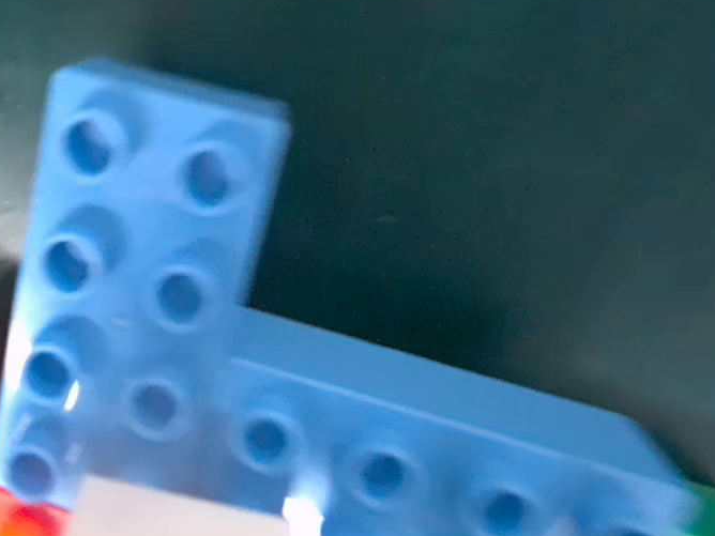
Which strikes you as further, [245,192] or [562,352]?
[562,352]

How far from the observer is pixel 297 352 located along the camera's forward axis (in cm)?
11.3

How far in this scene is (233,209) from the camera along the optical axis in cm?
10.0

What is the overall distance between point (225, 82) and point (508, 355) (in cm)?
7.2

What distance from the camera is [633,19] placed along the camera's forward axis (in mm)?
142

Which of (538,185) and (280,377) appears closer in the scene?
(280,377)

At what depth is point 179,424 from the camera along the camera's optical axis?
0.102 m

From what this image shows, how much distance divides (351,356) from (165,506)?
3.7cm

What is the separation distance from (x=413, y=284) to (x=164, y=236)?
0.062 m

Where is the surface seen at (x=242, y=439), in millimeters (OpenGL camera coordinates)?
(-16, -23, -104)

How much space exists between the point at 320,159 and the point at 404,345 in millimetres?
38

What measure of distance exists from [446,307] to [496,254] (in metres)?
0.013

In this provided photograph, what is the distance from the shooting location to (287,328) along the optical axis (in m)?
0.120

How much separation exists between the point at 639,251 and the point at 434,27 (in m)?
0.053

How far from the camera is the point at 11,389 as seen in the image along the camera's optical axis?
3.87 inches

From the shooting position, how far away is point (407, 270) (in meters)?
0.149

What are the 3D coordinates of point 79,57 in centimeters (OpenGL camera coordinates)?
(-5.1, 3.8, -12.8)

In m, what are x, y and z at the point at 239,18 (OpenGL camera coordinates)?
(-0.021, 0.043, -0.131)

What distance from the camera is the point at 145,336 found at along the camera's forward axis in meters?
0.101

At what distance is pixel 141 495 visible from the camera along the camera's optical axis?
0.098 meters
